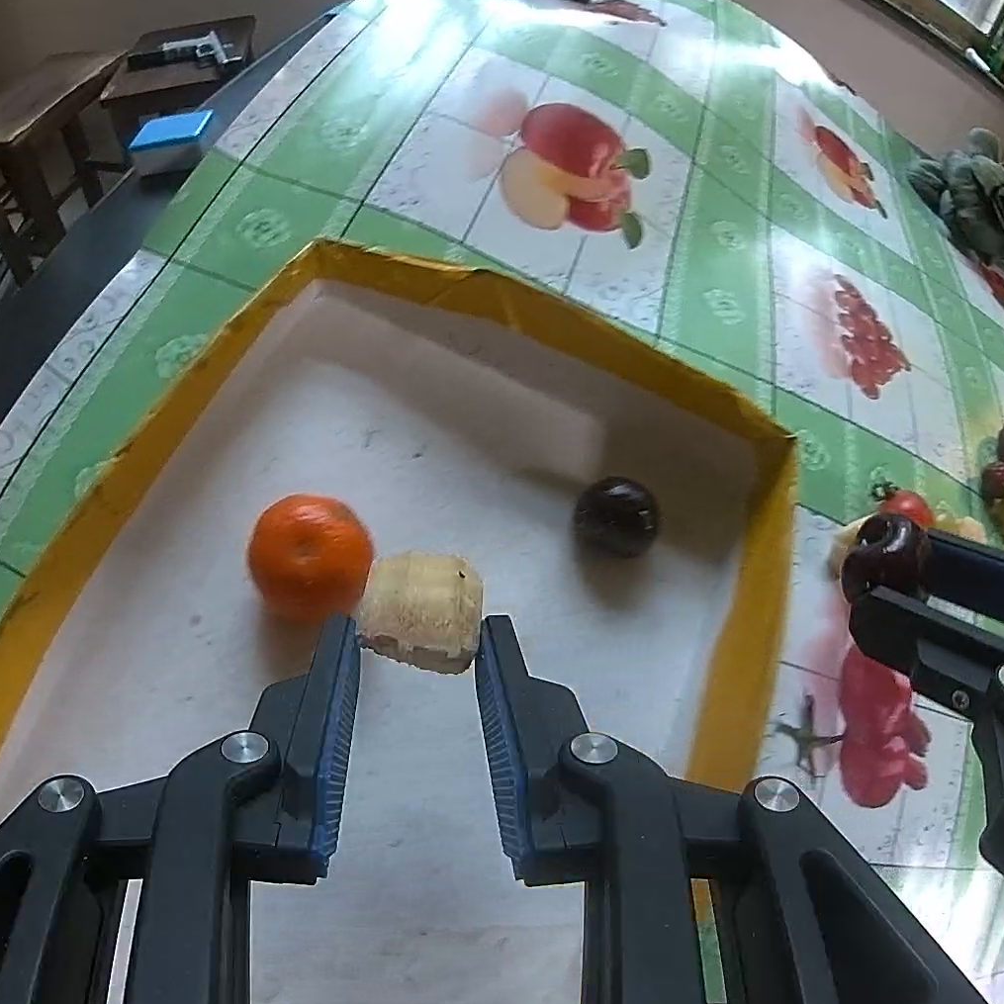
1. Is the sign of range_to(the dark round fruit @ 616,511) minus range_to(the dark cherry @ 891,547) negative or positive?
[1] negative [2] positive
2
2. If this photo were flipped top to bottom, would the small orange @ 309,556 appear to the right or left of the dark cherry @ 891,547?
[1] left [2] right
1
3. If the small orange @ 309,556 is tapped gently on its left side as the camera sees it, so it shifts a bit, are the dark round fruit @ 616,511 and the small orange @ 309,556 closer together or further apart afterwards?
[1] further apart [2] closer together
2
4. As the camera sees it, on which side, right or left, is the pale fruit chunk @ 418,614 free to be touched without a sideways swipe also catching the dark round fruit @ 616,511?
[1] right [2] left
2
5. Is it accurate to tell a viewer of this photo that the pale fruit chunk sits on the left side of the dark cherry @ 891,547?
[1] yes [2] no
1
